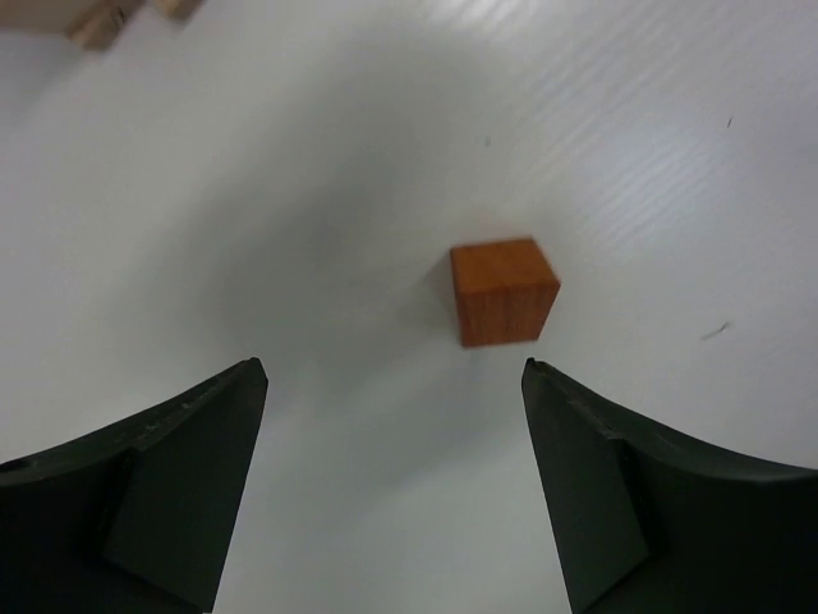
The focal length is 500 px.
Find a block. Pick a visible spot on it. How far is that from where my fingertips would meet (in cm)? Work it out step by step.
Where the fingertips would meet: at (391, 370), depth ≈ 14.9 cm
Block: at (506, 284), depth ≈ 14.4 cm
Ahead = object depth − fingertip depth = 14.4 − 14.9 = -0.5 cm
Right of the fingertips ≈ 3.3 cm
Down from the fingertips ≈ -2.5 cm
Straight-line distance = √(ahead² + right² + down²) = √((-0.5)² + 3.3² + (-2.5)²) = 4.2 cm
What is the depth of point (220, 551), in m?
0.114
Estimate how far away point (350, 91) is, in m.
0.153
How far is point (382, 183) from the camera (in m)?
0.165
